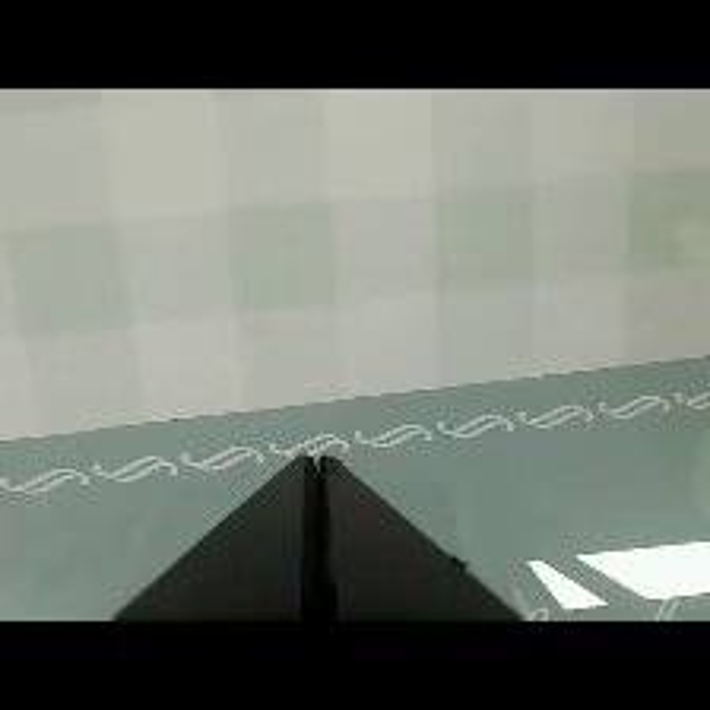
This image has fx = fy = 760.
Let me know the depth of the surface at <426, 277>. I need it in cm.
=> 30.4 centimeters
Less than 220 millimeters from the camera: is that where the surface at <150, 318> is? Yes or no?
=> no
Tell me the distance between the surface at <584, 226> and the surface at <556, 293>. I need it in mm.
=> 29 millimeters
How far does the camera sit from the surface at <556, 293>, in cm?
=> 31.4 centimeters
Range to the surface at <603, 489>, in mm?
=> 341 millimeters
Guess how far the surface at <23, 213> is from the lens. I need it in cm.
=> 27.6 centimeters
